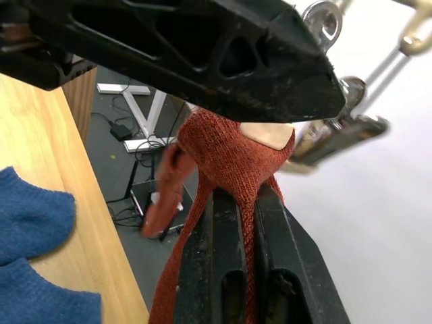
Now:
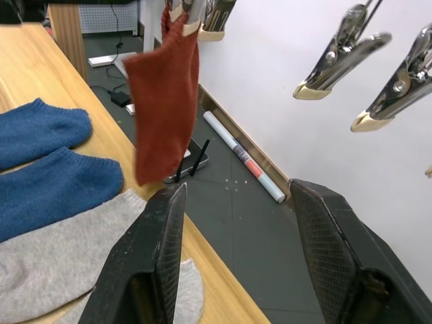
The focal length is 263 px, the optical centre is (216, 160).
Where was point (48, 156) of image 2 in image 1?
out of view
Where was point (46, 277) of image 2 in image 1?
out of view
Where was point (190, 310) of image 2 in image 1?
out of view
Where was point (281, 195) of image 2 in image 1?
hidden
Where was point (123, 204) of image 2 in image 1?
out of view
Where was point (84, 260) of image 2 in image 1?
out of view
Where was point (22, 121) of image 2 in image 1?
out of view
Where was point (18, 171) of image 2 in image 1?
out of view
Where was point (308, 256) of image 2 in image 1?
on the gripper
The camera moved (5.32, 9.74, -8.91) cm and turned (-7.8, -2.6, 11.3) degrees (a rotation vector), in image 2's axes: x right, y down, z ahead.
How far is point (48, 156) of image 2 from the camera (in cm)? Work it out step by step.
Same point in image 1: out of view, so can't triangulate
Depth ≈ 31.4 cm
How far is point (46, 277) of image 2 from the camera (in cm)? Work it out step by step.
Same point in image 1: out of view, so can't triangulate
Depth ≈ 23.0 cm
